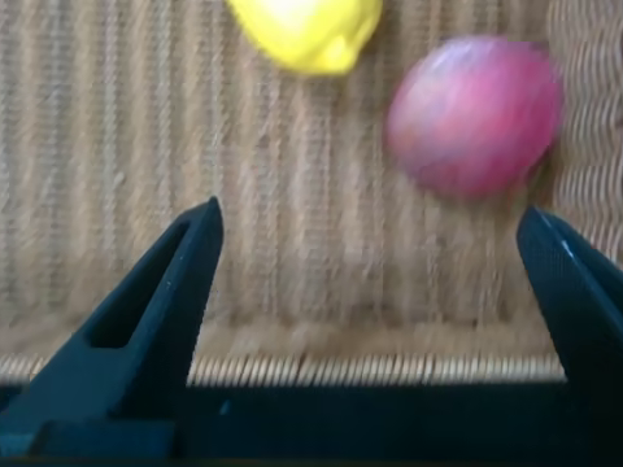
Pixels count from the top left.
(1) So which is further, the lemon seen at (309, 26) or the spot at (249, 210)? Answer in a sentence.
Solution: Between the lemon seen at (309, 26) and the spot at (249, 210), the more distant from the lens is the spot at (249, 210).
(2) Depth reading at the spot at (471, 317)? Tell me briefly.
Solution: The scene depth at the spot at (471, 317) is 21.9 centimeters.
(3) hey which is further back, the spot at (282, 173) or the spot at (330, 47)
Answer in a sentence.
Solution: For the spot at (282, 173) versus the spot at (330, 47), the deeper object is the spot at (282, 173).
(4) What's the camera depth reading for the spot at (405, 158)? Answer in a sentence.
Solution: Along the camera's viewing axis, the spot at (405, 158) is 18.7 centimeters out.
